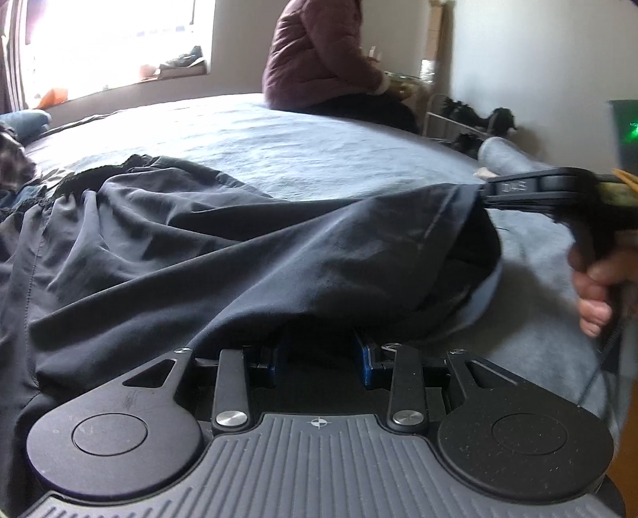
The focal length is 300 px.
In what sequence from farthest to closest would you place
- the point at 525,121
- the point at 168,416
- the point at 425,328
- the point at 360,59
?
the point at 525,121 → the point at 360,59 → the point at 425,328 → the point at 168,416

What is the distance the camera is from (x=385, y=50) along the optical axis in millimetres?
1778

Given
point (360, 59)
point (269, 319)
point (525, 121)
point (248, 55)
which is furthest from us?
point (248, 55)

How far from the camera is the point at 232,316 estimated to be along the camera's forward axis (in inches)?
4.52

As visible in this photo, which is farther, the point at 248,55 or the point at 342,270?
the point at 248,55

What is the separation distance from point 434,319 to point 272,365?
108 mm

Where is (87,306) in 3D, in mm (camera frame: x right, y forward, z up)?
(-139, 136, -26)

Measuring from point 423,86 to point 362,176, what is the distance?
5.381 feet

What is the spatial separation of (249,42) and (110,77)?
4.291 feet

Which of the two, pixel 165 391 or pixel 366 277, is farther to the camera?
pixel 366 277

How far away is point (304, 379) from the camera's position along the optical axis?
0.447 ft

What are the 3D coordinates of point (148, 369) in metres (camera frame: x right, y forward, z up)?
(-0.053, 0.077, -0.033)

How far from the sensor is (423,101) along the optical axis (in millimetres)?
1585

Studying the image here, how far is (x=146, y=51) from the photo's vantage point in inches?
69.80

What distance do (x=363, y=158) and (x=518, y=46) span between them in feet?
4.843

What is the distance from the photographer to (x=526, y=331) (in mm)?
176

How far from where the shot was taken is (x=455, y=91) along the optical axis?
4.864ft

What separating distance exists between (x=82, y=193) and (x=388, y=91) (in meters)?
0.970

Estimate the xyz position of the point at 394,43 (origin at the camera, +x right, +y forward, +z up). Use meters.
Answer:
(0.535, 1.684, 1.580)

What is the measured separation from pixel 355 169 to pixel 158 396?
39.4cm

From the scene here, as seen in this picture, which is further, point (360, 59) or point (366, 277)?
point (360, 59)

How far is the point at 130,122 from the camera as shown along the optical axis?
2.460ft

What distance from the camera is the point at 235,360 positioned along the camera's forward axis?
0.289 feet
